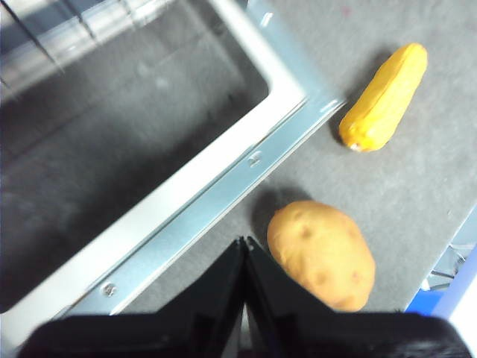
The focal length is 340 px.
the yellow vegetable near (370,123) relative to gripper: Right 4 inches / up 1 inch / forward 7 inches.
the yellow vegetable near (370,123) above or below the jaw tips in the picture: Above.
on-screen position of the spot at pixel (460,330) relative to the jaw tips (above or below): Below.
